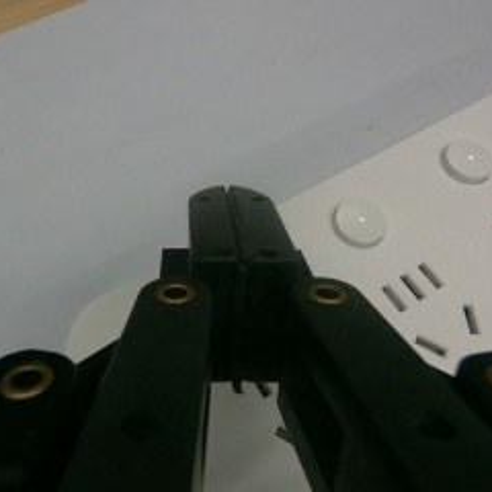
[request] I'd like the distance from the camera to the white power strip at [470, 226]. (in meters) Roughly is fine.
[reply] 0.13 m
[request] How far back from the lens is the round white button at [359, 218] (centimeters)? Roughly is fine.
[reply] 13 cm
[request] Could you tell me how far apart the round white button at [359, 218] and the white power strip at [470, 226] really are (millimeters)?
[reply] 32 mm
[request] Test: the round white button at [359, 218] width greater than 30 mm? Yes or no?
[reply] no
